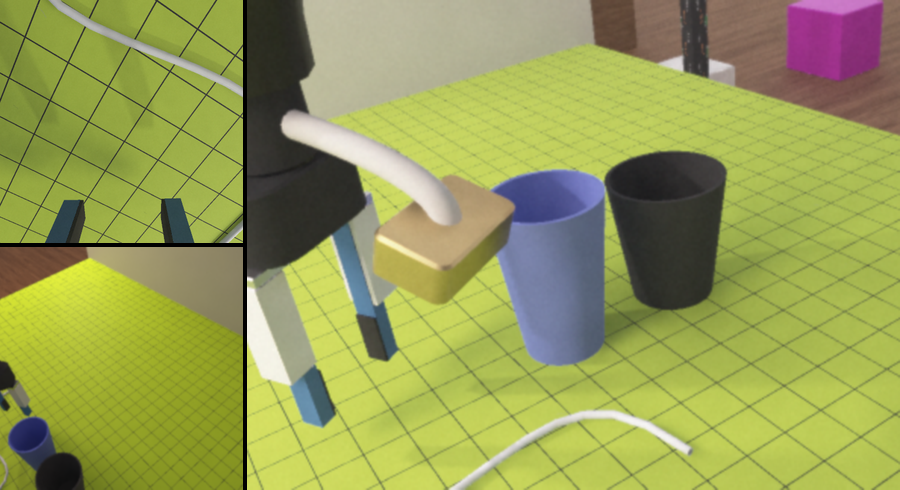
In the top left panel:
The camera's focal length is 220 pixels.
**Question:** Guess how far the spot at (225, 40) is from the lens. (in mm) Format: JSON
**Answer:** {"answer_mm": 123}

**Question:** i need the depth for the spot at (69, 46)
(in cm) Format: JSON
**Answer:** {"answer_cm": 13.2}

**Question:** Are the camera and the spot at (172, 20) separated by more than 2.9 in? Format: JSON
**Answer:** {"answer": true}

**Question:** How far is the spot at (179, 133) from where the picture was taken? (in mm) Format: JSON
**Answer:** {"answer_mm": 145}

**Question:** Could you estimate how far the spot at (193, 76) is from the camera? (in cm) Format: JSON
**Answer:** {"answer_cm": 13.1}

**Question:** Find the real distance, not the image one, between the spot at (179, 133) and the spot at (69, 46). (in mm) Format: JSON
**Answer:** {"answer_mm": 88}

